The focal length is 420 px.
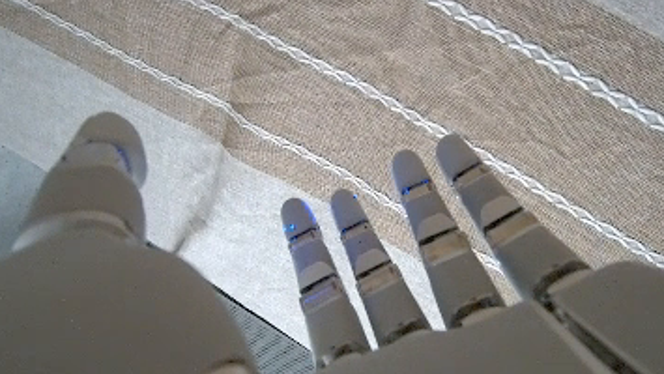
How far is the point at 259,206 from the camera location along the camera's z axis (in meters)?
0.623

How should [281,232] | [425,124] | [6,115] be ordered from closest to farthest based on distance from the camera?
[425,124] < [281,232] < [6,115]

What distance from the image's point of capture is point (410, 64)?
1.510ft

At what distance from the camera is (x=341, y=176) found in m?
0.550

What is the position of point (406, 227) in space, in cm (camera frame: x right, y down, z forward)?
(9.9, 5.0, 53.6)

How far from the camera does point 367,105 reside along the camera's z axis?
19.58 inches

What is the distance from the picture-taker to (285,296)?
2.243 ft

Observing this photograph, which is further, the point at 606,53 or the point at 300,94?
the point at 300,94

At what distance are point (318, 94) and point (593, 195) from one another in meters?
0.325

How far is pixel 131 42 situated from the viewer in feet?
2.018

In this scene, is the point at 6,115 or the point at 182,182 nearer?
the point at 182,182

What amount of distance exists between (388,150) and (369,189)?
2.26 inches

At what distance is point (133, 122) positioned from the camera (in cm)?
67.7

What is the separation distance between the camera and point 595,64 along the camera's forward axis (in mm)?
388

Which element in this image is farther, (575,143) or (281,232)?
(281,232)

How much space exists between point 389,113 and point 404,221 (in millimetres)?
131

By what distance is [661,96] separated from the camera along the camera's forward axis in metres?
0.374

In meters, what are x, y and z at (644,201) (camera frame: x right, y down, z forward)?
(0.320, 0.014, 0.408)

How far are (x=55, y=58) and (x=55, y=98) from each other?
6.6 centimetres

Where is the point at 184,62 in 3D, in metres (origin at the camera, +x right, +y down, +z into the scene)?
(-0.197, -0.151, 0.591)

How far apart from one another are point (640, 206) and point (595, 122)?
0.096 m

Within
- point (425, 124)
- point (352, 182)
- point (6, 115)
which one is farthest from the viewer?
point (6, 115)

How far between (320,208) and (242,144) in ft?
0.445
